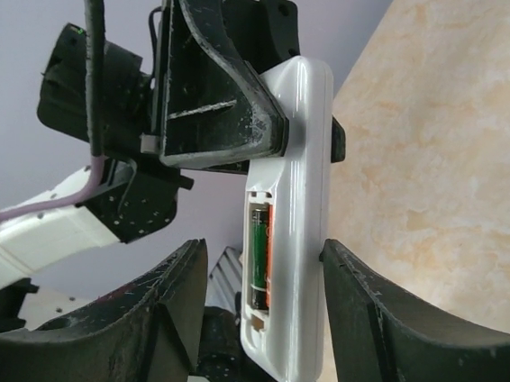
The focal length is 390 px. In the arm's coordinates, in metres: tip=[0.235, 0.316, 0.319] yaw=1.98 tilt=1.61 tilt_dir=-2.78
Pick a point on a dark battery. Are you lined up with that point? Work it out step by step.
Dark battery: pixel (260, 213)
Where the gripper would land, going straight down: (276, 254)
Error right in the picture ≈ -0.002 m
Error up in the picture ≈ 0.020 m
Picture right, in the arm's axes = (cos(yaw), sin(yaw)) = (cos(1.98), sin(1.98)) = (-0.398, 0.917)
Picture up, in the arm's axes = (-sin(yaw), cos(yaw)) = (-0.917, -0.398)
Move = error right · picture right + error up · picture up = -0.002 · (-0.398, 0.917) + 0.020 · (-0.917, -0.398) = (-0.018, -0.010) m
Goal = tip + move = (0.235, 0.316) + (-0.018, -0.010) = (0.217, 0.306) m
Length of the move = √((-0.018)² + (-0.010)²) = 0.021 m
Lined up (within 0.02 m)? 0.021 ≥ 0.02, so no
